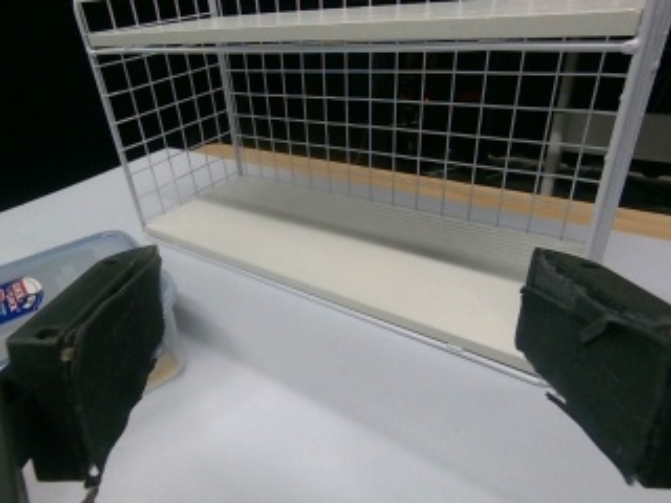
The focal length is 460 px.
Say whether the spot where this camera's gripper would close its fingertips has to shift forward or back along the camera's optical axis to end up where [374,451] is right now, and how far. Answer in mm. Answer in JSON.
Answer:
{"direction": "forward", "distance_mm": 134}

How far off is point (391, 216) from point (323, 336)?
0.169 metres

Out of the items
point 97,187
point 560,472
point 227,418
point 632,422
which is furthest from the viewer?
point 97,187

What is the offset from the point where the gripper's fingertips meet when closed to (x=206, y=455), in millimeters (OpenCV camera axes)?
(-70, 106, 132)

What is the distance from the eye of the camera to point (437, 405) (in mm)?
272

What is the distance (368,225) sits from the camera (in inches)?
17.41

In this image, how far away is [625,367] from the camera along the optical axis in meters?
0.070

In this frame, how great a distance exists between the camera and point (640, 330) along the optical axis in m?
0.067

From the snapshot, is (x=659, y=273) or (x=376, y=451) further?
(x=659, y=273)

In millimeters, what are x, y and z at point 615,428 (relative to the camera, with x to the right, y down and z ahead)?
(43, 27, 73)

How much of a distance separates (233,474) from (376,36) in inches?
9.46

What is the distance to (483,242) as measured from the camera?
0.402 meters

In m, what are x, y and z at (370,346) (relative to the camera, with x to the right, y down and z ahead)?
(0.023, 0.065, 0.316)

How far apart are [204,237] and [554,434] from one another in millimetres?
328

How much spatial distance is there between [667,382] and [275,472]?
0.212 m

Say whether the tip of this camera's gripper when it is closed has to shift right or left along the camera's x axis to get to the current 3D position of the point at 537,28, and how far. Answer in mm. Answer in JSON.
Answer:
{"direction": "right", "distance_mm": 87}

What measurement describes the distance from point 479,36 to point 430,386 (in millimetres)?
195

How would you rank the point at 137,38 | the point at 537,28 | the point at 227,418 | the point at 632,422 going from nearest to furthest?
the point at 632,422 < the point at 537,28 < the point at 227,418 < the point at 137,38

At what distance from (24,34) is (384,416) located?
2.681ft

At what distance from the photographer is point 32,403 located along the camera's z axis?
0.203 feet

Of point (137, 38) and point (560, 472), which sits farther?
point (137, 38)

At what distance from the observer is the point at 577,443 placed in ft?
0.817

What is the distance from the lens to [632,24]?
0.186 meters

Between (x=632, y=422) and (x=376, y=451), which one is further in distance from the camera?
(x=376, y=451)

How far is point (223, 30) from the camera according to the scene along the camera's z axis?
10.96 inches

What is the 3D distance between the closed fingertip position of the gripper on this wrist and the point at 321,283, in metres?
0.252

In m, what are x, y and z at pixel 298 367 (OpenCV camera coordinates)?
(-0.025, 0.077, 0.302)
